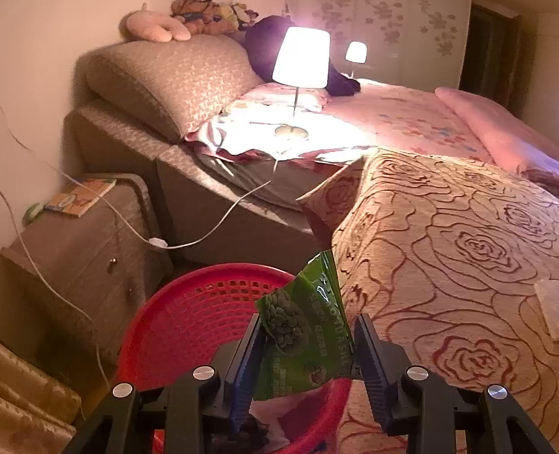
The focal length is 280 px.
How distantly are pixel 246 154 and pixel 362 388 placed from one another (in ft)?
2.463

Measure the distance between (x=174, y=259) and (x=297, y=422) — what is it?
0.903 m

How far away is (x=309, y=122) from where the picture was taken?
0.961 metres

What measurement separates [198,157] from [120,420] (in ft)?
2.785

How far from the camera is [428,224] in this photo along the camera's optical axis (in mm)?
245

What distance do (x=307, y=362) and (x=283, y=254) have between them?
0.767 meters

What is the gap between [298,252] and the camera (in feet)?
2.753

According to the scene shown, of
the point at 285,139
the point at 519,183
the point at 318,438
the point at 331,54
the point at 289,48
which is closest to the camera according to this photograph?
the point at 318,438

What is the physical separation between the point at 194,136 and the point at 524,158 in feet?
3.542

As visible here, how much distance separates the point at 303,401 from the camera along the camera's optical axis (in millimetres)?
242

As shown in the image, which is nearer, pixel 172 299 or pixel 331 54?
pixel 172 299

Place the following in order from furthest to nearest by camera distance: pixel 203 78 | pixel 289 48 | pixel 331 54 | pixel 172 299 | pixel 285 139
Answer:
pixel 331 54 → pixel 203 78 → pixel 285 139 → pixel 289 48 → pixel 172 299

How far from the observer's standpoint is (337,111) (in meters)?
1.121

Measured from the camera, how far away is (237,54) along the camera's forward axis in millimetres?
1273

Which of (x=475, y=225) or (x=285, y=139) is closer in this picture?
(x=475, y=225)

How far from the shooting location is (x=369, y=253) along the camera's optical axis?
23.0 centimetres

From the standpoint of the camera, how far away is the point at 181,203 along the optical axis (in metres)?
0.846

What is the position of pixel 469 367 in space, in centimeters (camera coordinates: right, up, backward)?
(12.3, -8.9, -13.1)

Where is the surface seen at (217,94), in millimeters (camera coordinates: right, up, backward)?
(-256, 532, -1005)

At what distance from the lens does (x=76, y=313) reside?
1.749 feet

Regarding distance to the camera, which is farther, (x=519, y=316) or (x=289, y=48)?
(x=289, y=48)

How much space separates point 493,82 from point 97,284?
4.692m

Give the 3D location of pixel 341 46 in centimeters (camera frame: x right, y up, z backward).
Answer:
(71.8, 236.1, -296.3)
